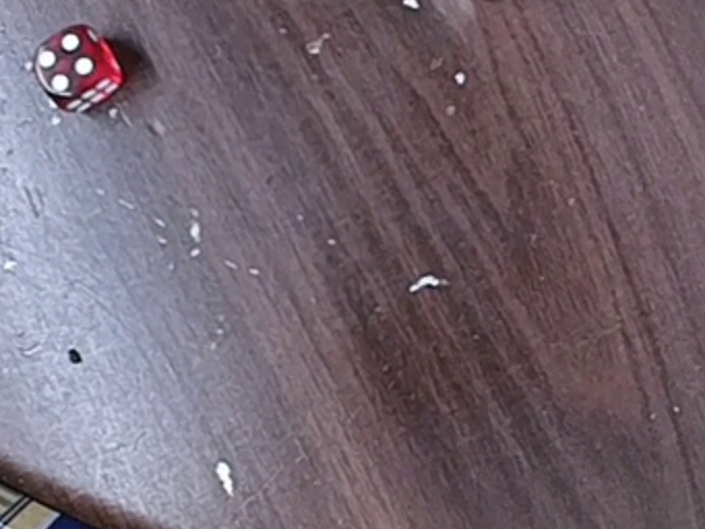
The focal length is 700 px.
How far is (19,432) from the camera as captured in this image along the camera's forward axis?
6.56 inches

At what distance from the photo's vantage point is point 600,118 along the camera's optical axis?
0.534 ft

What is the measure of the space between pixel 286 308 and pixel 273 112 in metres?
0.046

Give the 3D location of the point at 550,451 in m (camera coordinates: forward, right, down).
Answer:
(0.169, 0.050, 0.047)

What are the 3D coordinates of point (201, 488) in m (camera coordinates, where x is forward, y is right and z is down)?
(0.168, -0.037, 0.057)

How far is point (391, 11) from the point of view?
6.30 inches

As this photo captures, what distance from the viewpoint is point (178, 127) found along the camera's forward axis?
0.161 m

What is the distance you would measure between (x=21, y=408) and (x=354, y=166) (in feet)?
0.346

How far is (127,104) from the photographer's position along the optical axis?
161 mm

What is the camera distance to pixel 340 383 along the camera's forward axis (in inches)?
6.56

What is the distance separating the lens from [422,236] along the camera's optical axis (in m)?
0.164

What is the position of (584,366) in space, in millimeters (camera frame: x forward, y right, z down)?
(168, 58, 26)

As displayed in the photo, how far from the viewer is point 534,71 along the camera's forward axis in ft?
0.531

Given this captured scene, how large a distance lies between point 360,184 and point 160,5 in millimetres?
66

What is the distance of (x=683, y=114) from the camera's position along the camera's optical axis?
0.535 feet

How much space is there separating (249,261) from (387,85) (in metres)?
0.053

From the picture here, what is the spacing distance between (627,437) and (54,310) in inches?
5.86
